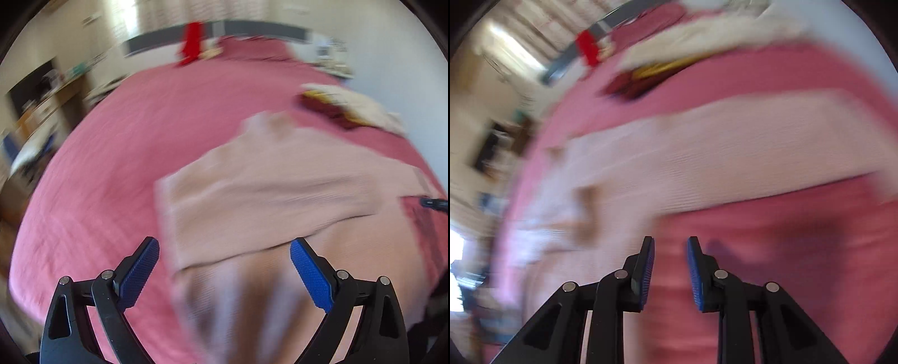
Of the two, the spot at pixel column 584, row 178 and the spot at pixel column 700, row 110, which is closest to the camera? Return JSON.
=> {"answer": "spot at pixel column 700, row 110"}
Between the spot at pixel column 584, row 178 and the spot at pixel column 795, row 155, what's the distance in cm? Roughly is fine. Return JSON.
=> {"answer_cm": 28}
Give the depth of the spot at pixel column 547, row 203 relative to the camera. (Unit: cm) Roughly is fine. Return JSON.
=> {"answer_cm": 30}
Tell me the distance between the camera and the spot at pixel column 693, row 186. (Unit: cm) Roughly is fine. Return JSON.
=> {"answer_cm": 15}
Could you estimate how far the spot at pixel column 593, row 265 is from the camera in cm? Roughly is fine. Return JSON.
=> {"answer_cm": 17}
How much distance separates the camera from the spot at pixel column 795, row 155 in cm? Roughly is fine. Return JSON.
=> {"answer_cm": 11}
